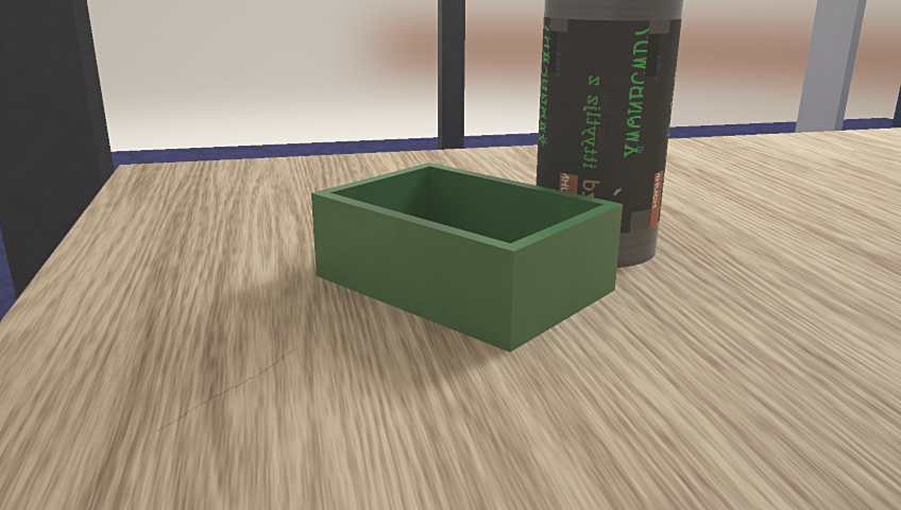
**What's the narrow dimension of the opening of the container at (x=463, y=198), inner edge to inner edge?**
around 57 mm

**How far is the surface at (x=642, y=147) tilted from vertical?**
around 0 degrees

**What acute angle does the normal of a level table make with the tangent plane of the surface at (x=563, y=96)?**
around 0 degrees

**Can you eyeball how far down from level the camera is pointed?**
around 21 degrees

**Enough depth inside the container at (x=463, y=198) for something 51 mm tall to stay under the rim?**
no

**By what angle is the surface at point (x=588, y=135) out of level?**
around 90 degrees

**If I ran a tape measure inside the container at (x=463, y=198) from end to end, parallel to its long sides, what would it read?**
around 86 mm

